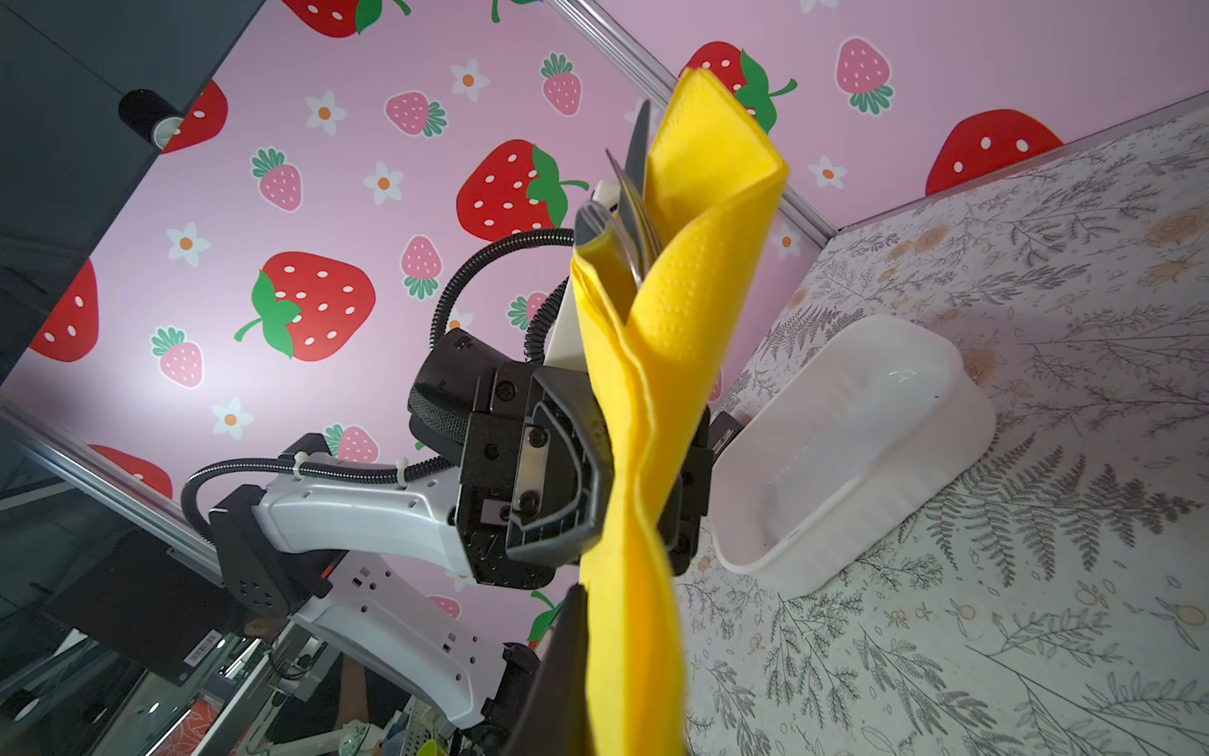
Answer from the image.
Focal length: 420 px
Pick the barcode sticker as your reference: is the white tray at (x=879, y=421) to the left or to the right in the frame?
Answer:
right
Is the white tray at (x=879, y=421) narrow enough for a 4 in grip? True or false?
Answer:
false
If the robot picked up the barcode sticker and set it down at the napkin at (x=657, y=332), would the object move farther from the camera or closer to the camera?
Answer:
closer
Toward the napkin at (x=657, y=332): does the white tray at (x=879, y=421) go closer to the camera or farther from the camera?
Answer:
closer
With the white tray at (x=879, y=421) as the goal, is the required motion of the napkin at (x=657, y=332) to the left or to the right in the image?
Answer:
right
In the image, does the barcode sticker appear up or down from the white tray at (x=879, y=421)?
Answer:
down
